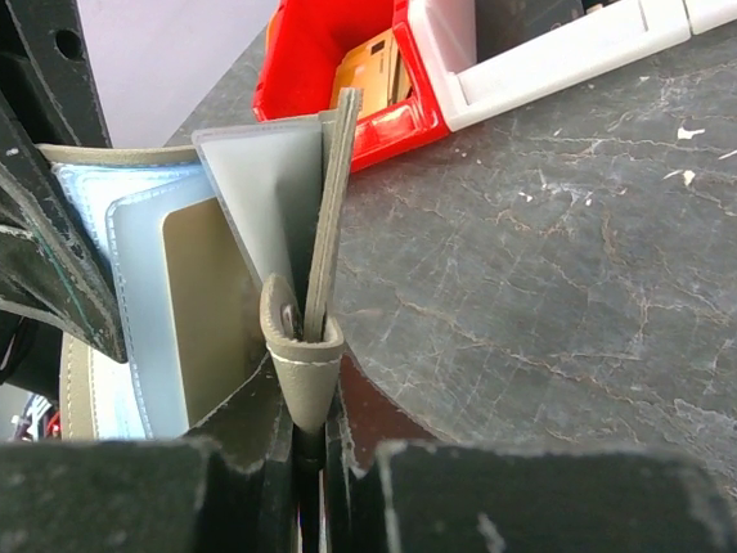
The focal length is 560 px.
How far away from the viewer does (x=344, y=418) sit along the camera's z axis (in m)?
0.09

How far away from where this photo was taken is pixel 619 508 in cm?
3.3

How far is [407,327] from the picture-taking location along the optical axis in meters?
0.31

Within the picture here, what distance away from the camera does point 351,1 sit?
0.44m

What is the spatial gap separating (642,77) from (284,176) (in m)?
0.27

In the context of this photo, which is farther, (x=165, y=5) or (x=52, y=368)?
(x=165, y=5)

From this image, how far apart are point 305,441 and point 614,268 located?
0.711 feet

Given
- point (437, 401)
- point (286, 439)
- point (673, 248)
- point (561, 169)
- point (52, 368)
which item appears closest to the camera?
point (286, 439)

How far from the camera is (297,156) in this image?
0.336ft

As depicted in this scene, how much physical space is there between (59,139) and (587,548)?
0.14 meters

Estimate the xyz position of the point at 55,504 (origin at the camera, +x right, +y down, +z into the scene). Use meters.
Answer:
(-0.018, 0.013, 0.030)

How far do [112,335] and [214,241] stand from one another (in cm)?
3.1

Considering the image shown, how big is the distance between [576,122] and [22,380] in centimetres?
44.0

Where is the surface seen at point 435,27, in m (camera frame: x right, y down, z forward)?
(0.037, -0.140, 0.316)

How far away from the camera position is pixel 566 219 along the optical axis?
0.940 feet

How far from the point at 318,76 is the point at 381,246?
16.8 cm

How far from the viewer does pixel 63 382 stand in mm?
146

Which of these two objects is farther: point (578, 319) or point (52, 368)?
point (52, 368)

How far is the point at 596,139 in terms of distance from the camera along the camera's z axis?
30.0 cm

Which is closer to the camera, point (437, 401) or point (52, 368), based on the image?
point (437, 401)

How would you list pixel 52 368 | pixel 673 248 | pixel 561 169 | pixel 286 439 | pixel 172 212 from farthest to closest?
pixel 52 368 → pixel 561 169 → pixel 673 248 → pixel 172 212 → pixel 286 439

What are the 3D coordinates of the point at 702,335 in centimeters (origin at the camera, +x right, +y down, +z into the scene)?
(12.9, 2.3, 22.8)

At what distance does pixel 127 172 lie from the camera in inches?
4.59
